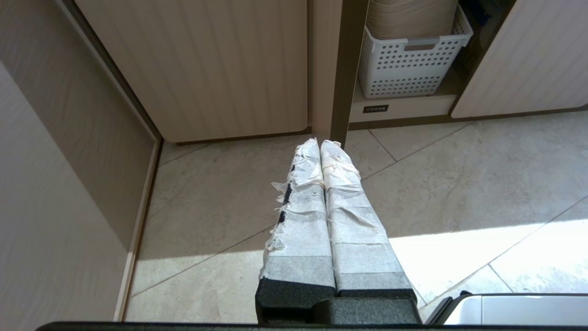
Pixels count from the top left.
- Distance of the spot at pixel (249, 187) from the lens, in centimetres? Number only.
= 85.0
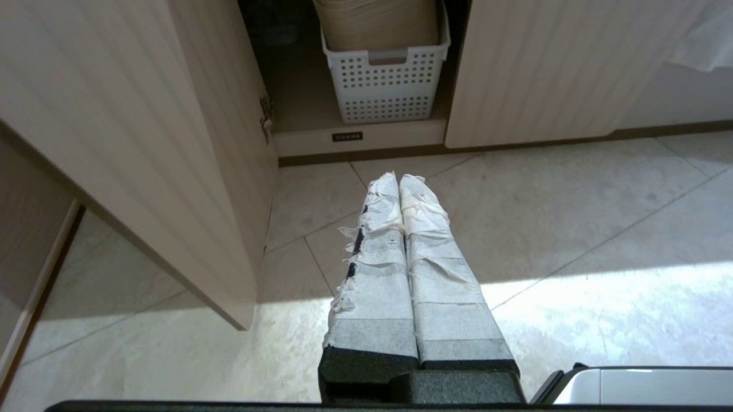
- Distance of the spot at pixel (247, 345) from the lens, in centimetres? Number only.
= 72.0
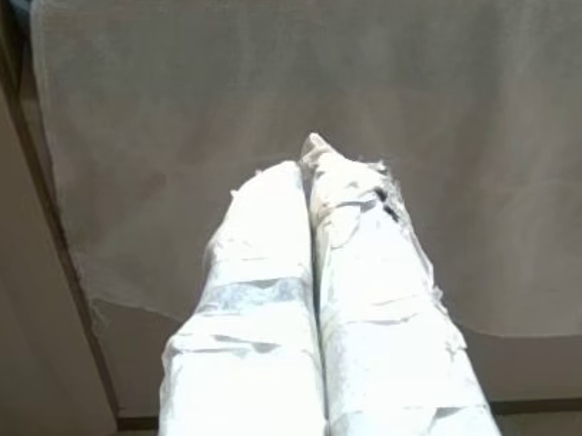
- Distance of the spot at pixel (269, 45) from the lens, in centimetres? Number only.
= 35.5
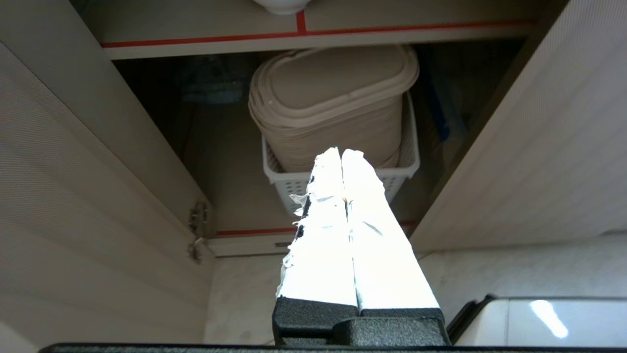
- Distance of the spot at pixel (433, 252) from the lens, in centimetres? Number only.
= 73.7
